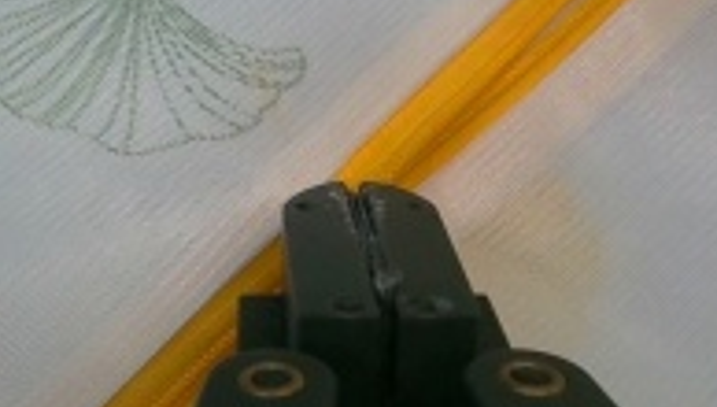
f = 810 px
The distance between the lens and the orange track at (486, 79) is 12.5 centimetres.
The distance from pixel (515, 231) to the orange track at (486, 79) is 2.5 centimetres.
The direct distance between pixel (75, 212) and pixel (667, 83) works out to 9.2 centimetres.
